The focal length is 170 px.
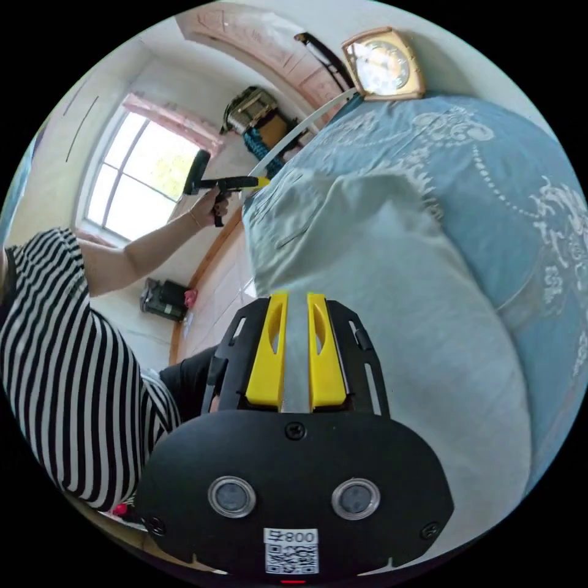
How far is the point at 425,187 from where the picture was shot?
19.1cm

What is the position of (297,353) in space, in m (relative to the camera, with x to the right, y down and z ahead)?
(0.003, 0.074, 0.233)

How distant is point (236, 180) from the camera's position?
34.7 cm

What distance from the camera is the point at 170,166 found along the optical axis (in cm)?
172.2

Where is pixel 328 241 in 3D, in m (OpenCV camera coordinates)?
(0.053, -0.096, 0.266)

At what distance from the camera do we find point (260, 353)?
0.076 meters

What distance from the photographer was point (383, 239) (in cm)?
20.3

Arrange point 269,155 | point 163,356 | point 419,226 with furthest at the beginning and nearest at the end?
point 163,356
point 269,155
point 419,226

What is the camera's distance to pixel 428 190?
188 millimetres

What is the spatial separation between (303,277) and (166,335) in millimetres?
3688

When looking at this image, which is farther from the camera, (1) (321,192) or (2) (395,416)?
(1) (321,192)

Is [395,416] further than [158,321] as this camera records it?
No

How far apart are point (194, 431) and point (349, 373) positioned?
0.064 meters

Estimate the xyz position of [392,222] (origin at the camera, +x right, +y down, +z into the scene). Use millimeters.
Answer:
(134, -109, 203)

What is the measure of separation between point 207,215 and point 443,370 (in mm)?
520

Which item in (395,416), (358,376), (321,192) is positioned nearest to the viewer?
(358,376)

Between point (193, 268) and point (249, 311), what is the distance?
359.1 centimetres

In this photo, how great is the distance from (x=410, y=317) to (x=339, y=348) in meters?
0.121

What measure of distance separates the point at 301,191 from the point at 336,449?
1.381 ft

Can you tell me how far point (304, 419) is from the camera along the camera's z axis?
0.157ft

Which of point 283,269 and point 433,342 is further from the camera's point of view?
point 283,269

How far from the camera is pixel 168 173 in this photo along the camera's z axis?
1791 millimetres

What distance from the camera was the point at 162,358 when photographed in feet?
8.293
